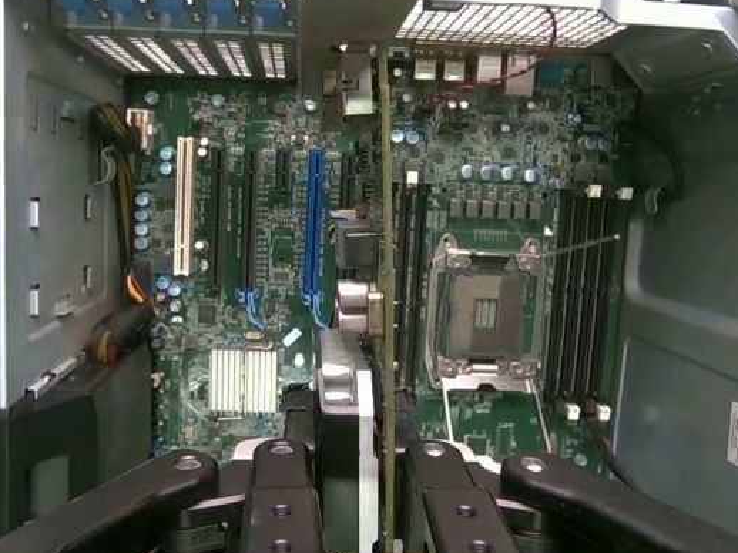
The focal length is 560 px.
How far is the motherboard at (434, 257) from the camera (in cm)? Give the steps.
Actual span ≈ 31.8 cm
Endpoints: (134, 248), (621, 263)
Apparent span = √((621 − 134)² + (263 − 248)²) = 487 px
Distance from the camera = focal length × actual span / apparent span = 560 × 31.8 / 487 = 36.6 cm
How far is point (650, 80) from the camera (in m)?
0.299
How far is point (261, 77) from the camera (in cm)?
34.2
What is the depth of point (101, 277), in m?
0.329
